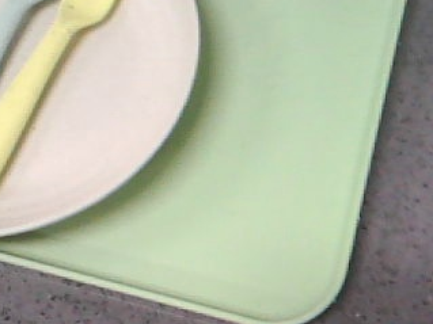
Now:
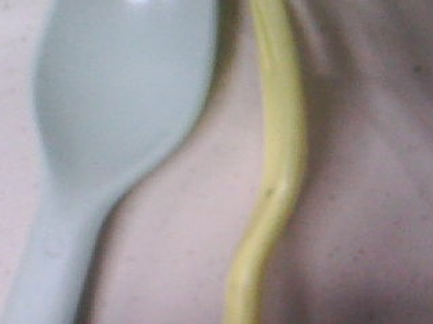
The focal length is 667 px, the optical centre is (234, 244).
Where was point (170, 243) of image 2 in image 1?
[49, 22]
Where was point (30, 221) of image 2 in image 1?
[0, 14]
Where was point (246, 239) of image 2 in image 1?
[75, 15]
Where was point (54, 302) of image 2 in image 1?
[3, 32]
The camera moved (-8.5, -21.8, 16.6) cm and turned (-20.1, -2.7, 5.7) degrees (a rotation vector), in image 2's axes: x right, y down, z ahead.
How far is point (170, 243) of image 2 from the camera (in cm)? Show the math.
Same point in image 1: (49, 22)
Lens distortion: small
Without the rotation = (49, 22) rotated by (20.1, 2.7, -5.7) degrees = (11, -256)
Parallax in y = -256 - 243 = -499 px
Pixels from centre = -256 - 244 = -500 px
Depth = (focal length · move down - pixels from centre · move ahead) / parallax = (667 · (-21.8) - (-500) · 16.6) / (-499) = (-14540.6 - (-8300)) / (-499) = -6240.6 / (-499) = 12.5 cm
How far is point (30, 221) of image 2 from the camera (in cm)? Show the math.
Same point in image 1: (0, 14)
Lens distortion: small
Without the rotation = (0, 14) rotated by (20.1, 2.7, -5.7) degrees = (-48, -259)
Parallax in y = -259 - 221 = -480 px
Pixels from centre = -259 - 244 = -503 px
Depth = (focal length · move down - pixels from centre · move ahead) / parallax = (667 · (-21.8) - (-503) · 16.6) / (-480) = (-14540.6 - (-8349.8)) / (-480) = -6190.8 / (-480) = 12.9 cm
